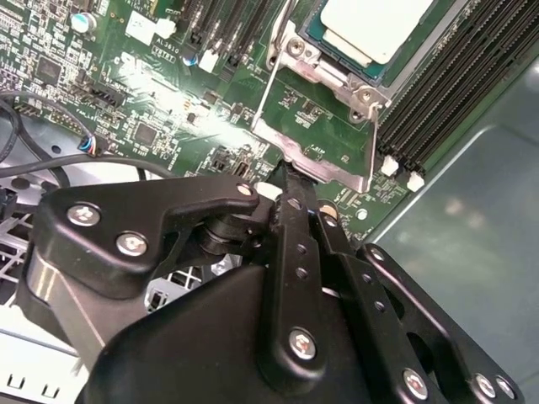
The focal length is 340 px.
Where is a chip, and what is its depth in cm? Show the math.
Pixel: (49, 71)
Edges: (43, 82), (53, 61)
Size in pixels = sqrt((53 - 43)^2 + (82 - 61)^2) = 23 px
True size: about 1.3 cm
Distance from the camera = focal length * true size / size in pixels = 340 * 1.3 / 23 = 19.2 cm
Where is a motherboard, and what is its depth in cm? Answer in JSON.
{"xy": [169, 79], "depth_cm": 18.1}
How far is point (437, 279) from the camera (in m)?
0.251
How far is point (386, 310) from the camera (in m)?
0.084
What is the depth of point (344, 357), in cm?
7.2
